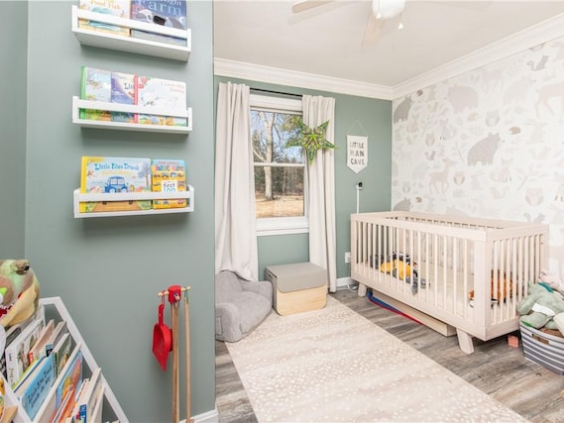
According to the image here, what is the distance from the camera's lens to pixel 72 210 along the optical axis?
1.15 metres

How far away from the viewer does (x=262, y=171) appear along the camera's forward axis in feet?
10.2

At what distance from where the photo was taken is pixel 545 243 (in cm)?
208

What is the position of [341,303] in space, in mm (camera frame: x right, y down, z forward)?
(613, 941, 2843)

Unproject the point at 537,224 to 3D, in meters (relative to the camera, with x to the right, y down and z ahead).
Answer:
(1.98, 0.10, 2.08)

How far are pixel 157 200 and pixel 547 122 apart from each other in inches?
110

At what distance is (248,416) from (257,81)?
2.82 m

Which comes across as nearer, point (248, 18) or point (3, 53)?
point (3, 53)

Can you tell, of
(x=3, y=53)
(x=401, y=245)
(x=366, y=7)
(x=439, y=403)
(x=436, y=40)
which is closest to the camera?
(x=3, y=53)

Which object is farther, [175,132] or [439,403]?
[439,403]

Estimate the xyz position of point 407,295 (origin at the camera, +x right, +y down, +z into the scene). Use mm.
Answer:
(1090, 726, 2373)

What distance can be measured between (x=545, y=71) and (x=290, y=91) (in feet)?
7.14

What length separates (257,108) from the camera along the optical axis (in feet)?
9.95

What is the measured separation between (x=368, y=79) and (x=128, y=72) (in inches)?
108

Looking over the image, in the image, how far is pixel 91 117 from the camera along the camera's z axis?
1.09 metres

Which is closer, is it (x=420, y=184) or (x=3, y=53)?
(x=3, y=53)

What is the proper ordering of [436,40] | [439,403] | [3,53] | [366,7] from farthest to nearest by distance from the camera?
[436,40]
[366,7]
[439,403]
[3,53]

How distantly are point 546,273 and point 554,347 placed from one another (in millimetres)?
585

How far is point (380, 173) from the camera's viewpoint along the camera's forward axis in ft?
11.4

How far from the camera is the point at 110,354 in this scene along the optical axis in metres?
1.21

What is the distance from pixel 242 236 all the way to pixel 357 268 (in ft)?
4.26

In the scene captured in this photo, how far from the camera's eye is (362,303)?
2.83 m

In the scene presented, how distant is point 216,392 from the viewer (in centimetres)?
164
